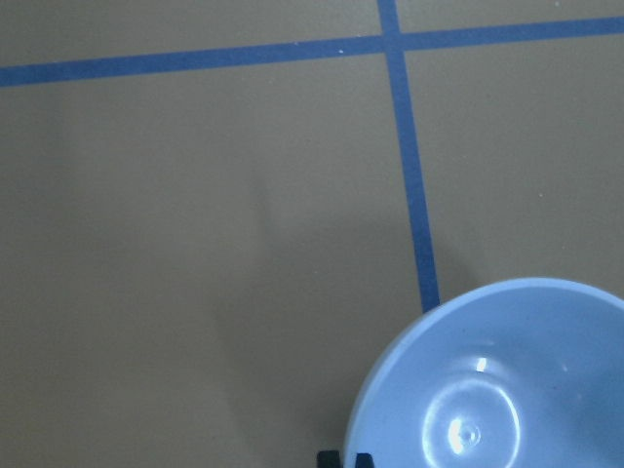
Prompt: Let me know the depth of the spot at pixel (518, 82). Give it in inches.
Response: Roughly 9.5 in

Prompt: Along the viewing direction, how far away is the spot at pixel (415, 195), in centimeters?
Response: Roughly 23.1 cm

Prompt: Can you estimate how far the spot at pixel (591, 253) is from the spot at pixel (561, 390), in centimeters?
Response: Roughly 8.1 cm

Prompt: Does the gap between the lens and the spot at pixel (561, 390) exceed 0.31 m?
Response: Nope

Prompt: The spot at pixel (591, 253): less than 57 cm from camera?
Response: Yep

